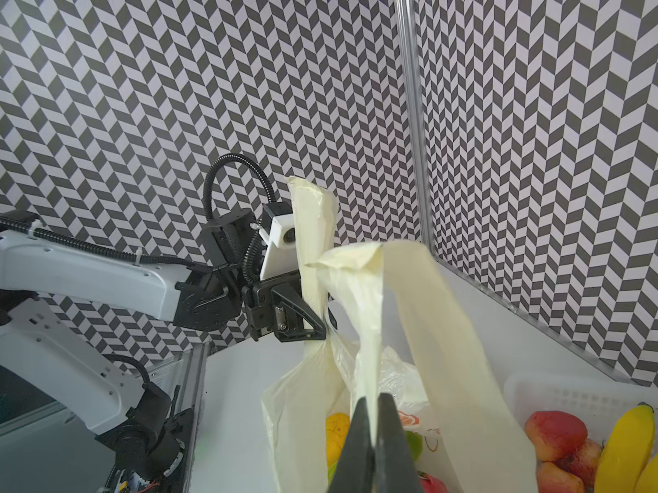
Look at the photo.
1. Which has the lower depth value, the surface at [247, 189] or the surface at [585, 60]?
The surface at [585, 60]
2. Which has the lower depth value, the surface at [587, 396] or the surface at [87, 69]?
The surface at [587, 396]
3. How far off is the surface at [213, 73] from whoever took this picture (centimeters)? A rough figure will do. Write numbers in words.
Sixty-four centimetres
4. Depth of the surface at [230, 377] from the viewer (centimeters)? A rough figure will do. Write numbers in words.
Sixty-eight centimetres
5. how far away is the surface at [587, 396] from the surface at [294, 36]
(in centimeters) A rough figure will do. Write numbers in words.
Eighty-one centimetres
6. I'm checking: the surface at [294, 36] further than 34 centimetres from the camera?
Yep
